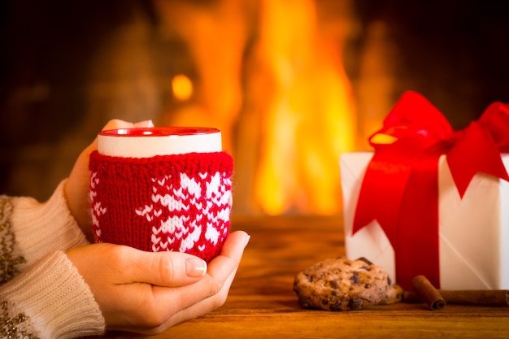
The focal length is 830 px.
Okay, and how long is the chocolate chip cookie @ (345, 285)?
I'd put the chocolate chip cookie @ (345, 285) at 7.5 centimeters.
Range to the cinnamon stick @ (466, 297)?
Close to 59.4 centimeters.
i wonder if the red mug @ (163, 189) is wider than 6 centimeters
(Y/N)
Y
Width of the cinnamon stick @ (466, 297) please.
I'd estimate 1.0 centimeters.
